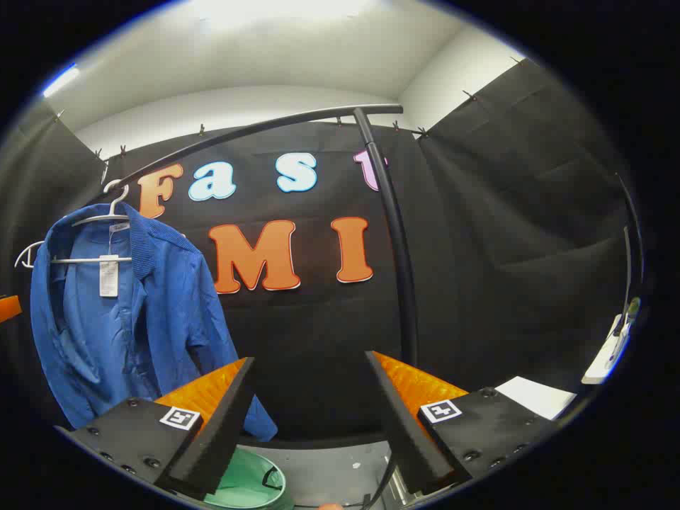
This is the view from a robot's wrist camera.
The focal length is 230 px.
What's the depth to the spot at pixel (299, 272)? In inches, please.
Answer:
37.5in
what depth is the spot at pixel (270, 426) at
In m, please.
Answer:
0.438m
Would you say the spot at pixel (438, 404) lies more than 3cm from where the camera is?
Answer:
yes
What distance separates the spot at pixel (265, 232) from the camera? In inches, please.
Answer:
37.7in
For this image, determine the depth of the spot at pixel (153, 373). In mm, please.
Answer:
302mm
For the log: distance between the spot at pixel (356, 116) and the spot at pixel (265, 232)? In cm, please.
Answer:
78.8cm
